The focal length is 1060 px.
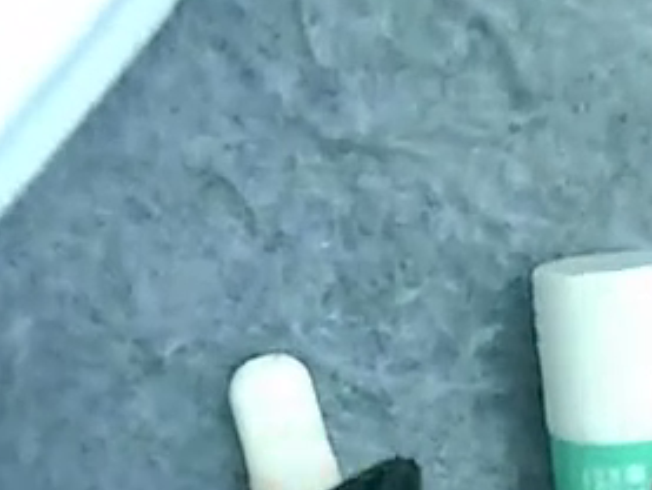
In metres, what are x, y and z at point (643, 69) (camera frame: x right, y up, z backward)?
(0.044, 0.024, -0.143)

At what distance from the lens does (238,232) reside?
15.3cm

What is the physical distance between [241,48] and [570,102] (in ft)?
0.15

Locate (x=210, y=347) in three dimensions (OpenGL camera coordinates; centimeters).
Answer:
(-1.6, -1.5, -15.5)

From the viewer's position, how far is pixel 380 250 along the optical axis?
15.1cm

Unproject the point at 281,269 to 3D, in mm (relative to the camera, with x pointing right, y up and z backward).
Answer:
(-6, -4, -153)

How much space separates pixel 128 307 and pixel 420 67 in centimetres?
5.3

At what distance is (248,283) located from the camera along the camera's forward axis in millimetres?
154

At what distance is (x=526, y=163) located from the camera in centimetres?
14.7

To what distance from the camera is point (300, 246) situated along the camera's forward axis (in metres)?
0.15

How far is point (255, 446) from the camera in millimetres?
148

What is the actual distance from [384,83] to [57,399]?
0.212 feet

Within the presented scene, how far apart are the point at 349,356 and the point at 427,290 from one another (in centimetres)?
1.5

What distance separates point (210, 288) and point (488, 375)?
0.136 feet

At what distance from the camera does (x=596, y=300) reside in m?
0.13

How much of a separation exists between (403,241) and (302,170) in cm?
1.7

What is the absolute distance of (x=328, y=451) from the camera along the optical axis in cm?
15.0

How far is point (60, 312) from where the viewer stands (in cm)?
15.8
